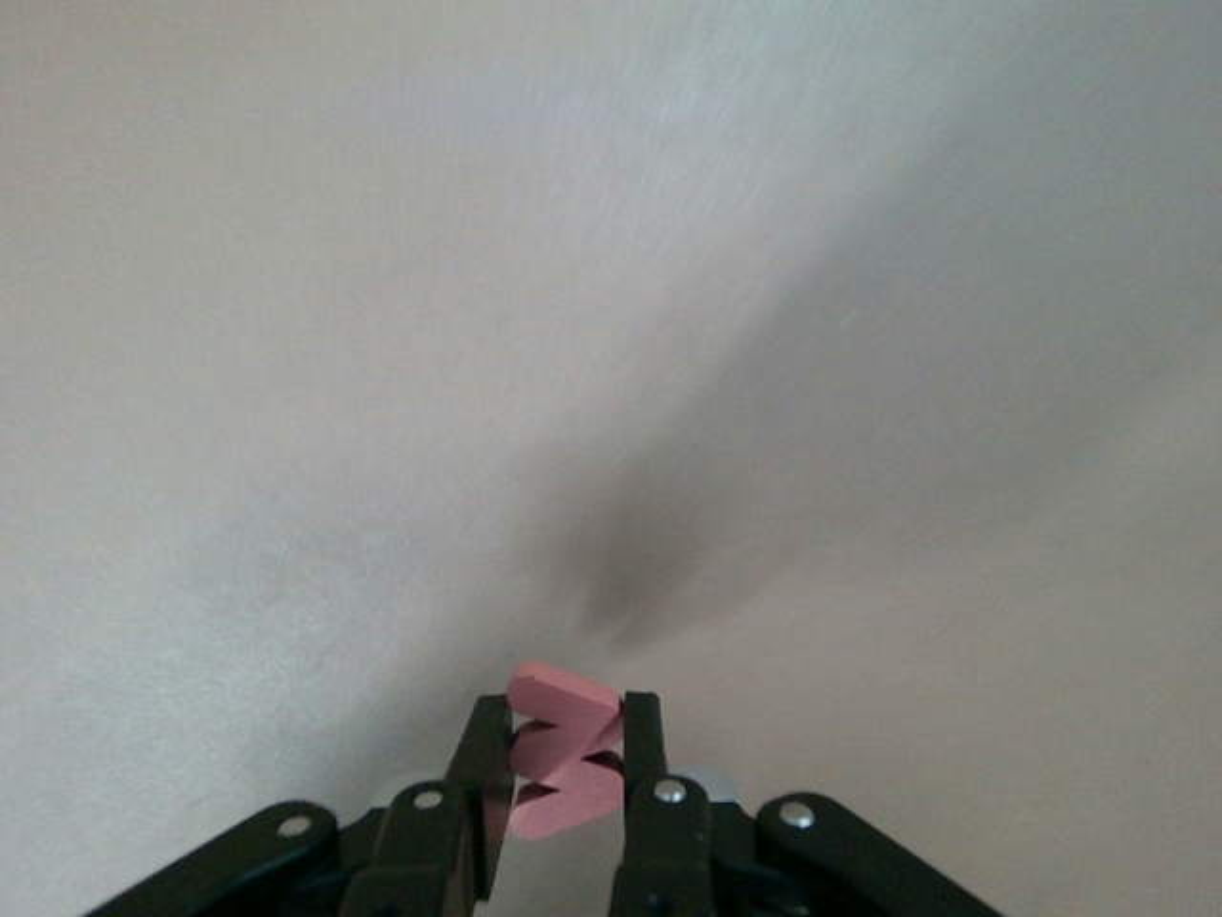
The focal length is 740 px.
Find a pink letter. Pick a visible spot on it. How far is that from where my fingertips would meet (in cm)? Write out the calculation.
Where the fingertips would meet: at (566, 730), depth ≈ 16.4 cm
Pink letter: at (558, 772), depth ≈ 14.8 cm
Ahead = object depth - fingertip depth = 14.8 - 16.4 = -1.6 cm
Right of the fingertips ≈ -0.1 cm
Down from the fingertips ≈ 0.3 cm
Distance = sqrt(ahead^2 + right^2 + down^2) = sqrt((-1.6)^2 + (-0.1)^2 + 0.3^2) = 1.6 cm
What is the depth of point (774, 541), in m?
0.206
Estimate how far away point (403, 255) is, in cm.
18.9
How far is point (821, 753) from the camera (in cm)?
21.7
